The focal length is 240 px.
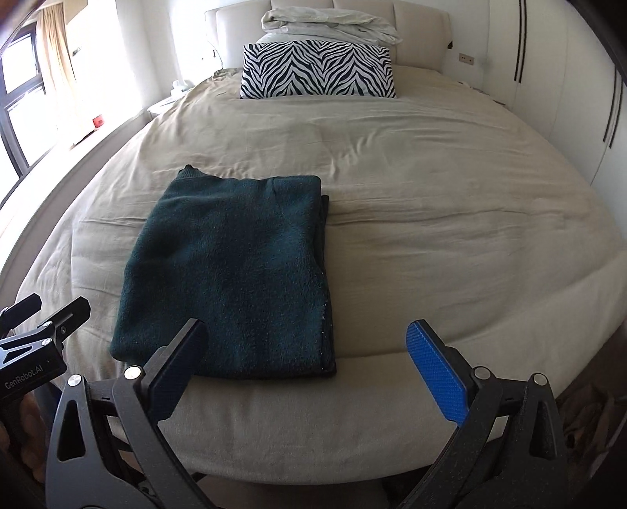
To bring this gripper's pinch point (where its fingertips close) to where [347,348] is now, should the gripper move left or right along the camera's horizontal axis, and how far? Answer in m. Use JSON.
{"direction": "right", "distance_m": 0.035}

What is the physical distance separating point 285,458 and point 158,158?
24.05 inches

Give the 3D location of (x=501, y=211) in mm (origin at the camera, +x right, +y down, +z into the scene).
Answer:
(339, -71, 324)

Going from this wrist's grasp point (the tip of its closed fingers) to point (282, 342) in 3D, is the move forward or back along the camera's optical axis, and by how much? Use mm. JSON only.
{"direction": "forward", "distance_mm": 62}

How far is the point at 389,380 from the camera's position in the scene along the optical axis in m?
0.188

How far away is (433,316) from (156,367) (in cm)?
24.1

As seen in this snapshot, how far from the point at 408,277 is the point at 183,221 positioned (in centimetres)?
28.1

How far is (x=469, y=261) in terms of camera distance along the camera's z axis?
0.876 ft

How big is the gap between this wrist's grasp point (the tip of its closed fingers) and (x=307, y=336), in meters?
0.070

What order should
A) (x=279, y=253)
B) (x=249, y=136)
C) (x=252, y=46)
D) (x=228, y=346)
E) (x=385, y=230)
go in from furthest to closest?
(x=252, y=46)
(x=249, y=136)
(x=385, y=230)
(x=279, y=253)
(x=228, y=346)

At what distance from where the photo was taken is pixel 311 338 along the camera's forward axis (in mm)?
189

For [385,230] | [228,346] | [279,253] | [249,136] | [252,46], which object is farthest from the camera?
[252,46]

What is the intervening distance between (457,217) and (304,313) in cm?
27.8

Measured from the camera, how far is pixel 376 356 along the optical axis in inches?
8.05

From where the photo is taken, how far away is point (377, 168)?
15.34 inches

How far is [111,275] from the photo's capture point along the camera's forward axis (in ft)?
0.818

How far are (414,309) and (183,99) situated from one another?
1188mm

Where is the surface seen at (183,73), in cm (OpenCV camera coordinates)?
(-92.1, -131.4, 125.0)

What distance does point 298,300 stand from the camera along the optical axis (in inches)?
8.30

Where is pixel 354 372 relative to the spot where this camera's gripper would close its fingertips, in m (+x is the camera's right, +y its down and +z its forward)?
(0.040, 0.072, 0.067)

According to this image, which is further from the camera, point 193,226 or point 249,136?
point 249,136

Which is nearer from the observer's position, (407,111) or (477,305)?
(477,305)

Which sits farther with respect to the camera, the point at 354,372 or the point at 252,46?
the point at 252,46

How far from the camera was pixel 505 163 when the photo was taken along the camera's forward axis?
1.366 ft

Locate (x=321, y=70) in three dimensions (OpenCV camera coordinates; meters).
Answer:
(0.042, -0.624, 0.667)

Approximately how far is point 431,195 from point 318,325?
0.934ft

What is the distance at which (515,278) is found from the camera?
0.251 meters
